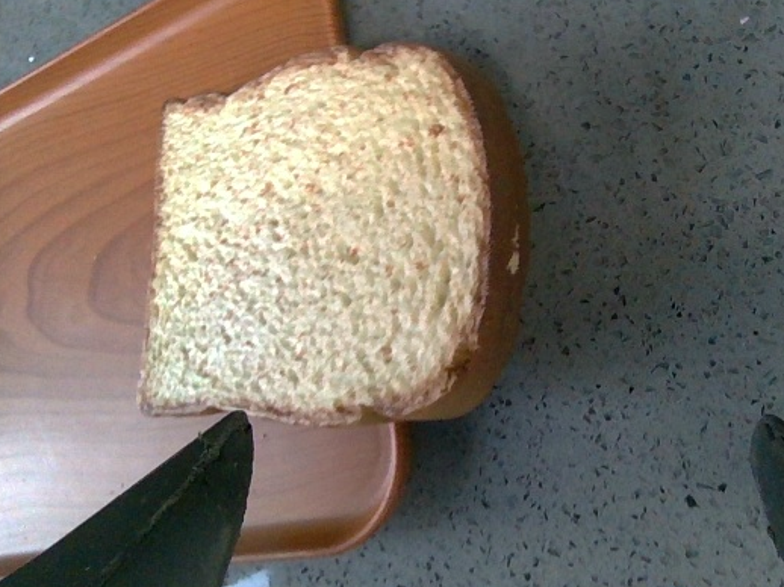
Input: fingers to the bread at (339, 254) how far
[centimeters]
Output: 8.5
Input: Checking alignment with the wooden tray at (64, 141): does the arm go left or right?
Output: left
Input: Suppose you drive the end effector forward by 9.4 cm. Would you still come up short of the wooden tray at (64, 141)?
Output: Yes.
